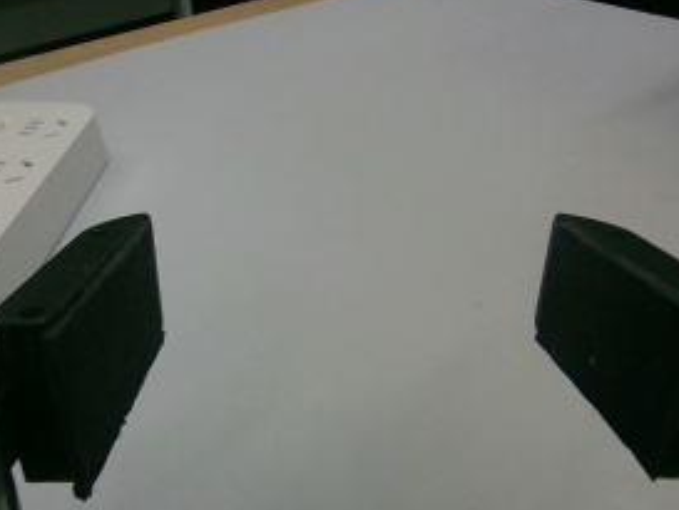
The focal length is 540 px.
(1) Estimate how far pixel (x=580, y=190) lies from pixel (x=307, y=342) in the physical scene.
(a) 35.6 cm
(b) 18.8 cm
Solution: b
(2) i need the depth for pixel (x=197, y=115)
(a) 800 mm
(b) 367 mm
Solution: b
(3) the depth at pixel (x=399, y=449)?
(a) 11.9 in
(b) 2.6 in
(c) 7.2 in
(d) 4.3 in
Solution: c
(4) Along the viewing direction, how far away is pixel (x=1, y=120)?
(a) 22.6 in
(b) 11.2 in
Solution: b
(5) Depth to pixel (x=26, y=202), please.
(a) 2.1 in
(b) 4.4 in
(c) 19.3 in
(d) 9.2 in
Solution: d
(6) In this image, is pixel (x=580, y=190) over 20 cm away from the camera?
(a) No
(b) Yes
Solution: b
